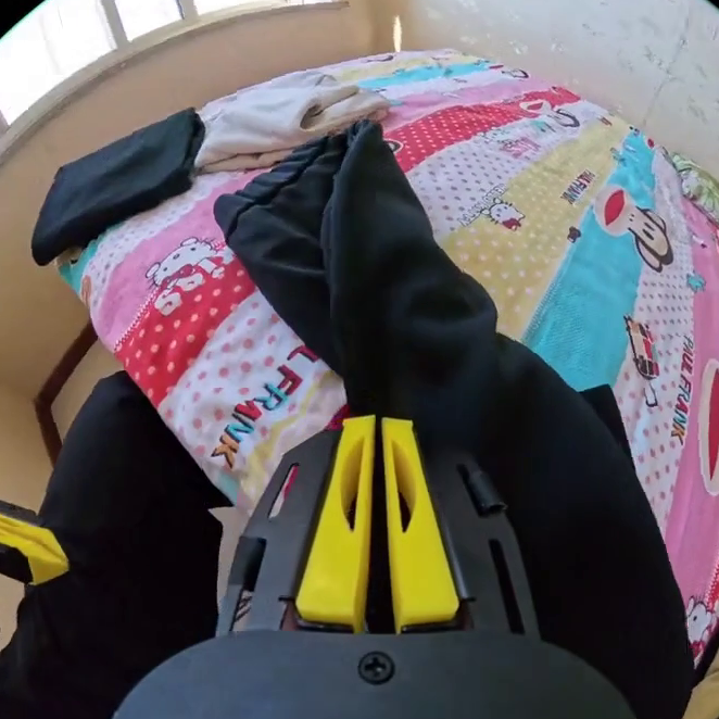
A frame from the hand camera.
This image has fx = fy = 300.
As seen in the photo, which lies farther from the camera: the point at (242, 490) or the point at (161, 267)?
The point at (161, 267)

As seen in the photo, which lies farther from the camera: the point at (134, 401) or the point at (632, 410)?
The point at (134, 401)

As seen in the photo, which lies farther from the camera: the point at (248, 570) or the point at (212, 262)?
The point at (212, 262)

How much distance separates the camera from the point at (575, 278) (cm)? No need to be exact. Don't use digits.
Thirty-one centimetres

